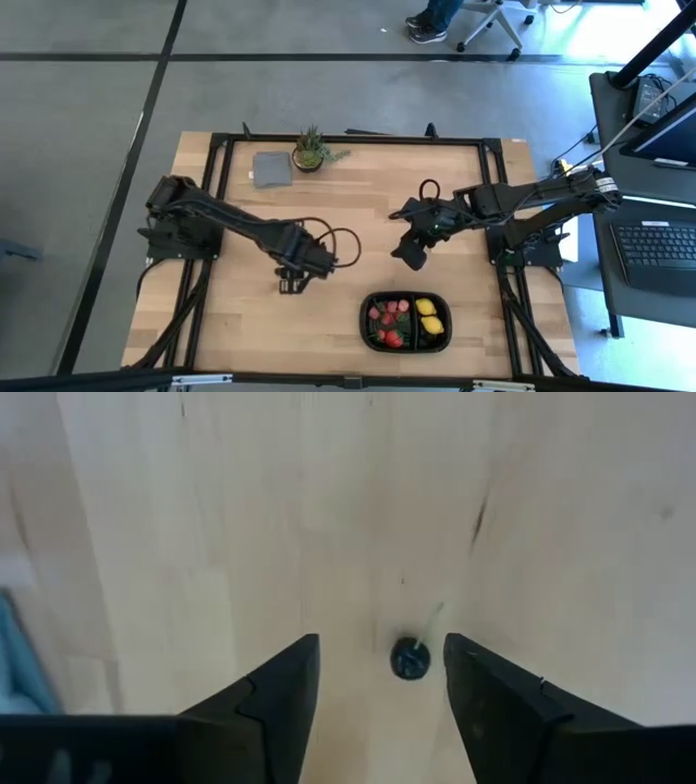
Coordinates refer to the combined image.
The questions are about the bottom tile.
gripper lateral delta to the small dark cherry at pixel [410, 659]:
Right by 24 millimeters
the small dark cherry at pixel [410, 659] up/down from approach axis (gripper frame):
Down by 53 millimeters
